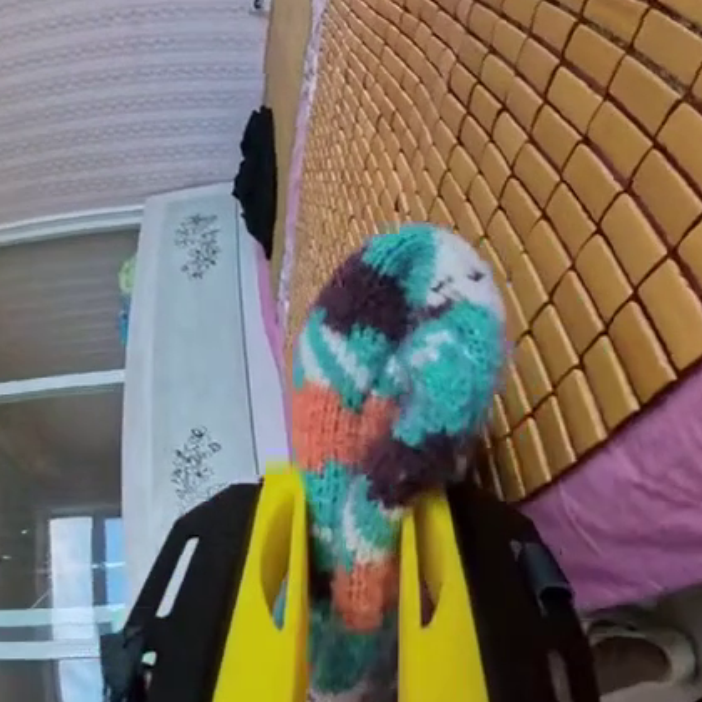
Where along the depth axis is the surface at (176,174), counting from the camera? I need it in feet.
7.5 feet, roughly.
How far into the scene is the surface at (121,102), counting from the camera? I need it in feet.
It's 6.3 feet away.
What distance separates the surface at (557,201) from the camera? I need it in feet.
That's 0.8 feet.
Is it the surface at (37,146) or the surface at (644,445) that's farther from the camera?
My answer is the surface at (37,146).
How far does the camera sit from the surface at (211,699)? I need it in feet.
That's 0.2 feet.
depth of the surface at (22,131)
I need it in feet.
The camera is 6.0 feet from the surface at (22,131).
